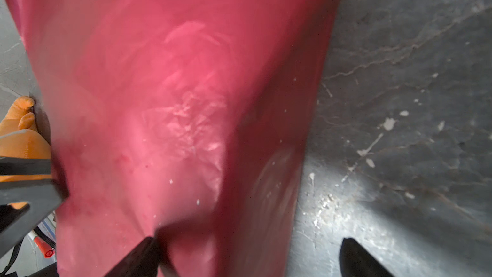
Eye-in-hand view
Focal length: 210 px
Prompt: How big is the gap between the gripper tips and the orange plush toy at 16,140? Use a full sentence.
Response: Distance from the claw tips to the orange plush toy at 16,140 is estimated at 43 centimeters.

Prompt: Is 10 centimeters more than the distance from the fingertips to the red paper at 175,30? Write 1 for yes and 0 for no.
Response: 1

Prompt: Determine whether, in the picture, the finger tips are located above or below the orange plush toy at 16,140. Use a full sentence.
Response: In the picture, the finger tips are below the orange plush toy at 16,140.

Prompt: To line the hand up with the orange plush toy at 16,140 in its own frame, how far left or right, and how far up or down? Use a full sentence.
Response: To line the gripper up with the orange plush toy at 16,140 in its own frame, it should move 36 centimeters to the left and 8 centimeters down.

